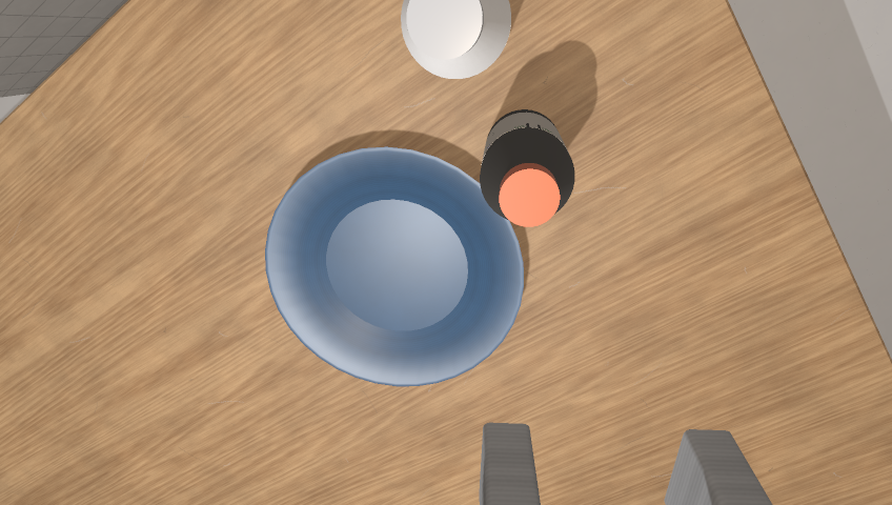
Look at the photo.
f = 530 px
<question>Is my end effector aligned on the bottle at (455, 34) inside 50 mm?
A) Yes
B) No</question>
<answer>B)</answer>
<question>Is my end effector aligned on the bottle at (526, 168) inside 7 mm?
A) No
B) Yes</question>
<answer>A)</answer>
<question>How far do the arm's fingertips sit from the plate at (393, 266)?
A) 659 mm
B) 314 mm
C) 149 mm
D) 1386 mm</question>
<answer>B)</answer>
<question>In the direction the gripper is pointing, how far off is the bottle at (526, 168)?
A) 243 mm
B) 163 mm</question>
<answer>B)</answer>
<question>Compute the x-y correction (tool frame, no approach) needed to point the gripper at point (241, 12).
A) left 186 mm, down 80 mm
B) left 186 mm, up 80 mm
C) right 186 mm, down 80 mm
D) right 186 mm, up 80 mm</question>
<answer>B)</answer>
